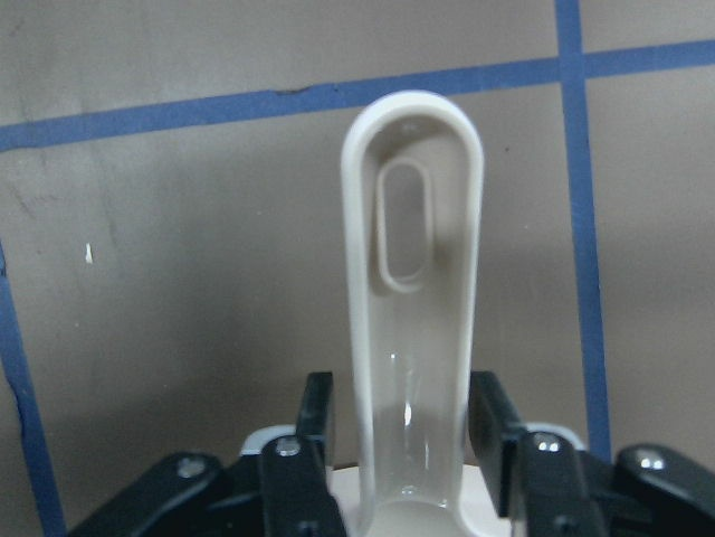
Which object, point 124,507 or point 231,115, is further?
point 231,115

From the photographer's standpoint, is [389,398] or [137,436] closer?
[389,398]

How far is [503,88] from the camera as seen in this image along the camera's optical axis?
8.12 inches

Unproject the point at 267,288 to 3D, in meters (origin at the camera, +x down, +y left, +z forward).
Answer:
(0.008, 0.040, 0.212)

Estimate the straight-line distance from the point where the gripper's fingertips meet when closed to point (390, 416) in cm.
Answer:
1.8

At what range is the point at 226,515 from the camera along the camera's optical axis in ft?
0.324

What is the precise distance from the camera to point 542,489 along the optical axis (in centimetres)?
8.6

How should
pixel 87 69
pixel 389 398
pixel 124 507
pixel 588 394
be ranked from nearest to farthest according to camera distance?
pixel 124 507 < pixel 389 398 < pixel 87 69 < pixel 588 394

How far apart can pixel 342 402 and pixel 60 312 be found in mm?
119

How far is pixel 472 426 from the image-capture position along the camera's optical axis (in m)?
0.147

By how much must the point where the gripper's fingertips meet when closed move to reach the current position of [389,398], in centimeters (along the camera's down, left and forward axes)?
(0.5, 0.4, 1.2)

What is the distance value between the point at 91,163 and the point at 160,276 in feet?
0.166

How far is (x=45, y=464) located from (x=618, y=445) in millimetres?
244

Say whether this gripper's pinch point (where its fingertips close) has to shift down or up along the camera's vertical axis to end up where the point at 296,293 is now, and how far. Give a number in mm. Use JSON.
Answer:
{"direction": "up", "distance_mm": 28}

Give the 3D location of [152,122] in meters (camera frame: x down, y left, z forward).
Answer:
(-0.056, 0.082, 0.201)

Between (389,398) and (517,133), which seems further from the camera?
(517,133)

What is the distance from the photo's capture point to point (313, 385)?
0.142 meters

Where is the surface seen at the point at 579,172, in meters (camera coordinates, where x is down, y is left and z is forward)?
(-0.038, -0.086, 0.212)

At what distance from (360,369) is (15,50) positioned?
6.92 inches

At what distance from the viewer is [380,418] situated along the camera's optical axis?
0.172 metres

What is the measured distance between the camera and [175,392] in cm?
21.5

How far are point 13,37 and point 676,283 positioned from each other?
0.280 meters

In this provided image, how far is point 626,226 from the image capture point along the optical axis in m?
0.216

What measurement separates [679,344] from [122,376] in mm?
235

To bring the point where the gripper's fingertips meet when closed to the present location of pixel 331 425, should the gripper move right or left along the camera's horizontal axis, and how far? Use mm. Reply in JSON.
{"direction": "left", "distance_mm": 21}

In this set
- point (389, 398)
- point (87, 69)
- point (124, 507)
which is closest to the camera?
point (124, 507)

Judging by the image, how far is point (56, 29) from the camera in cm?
19.5
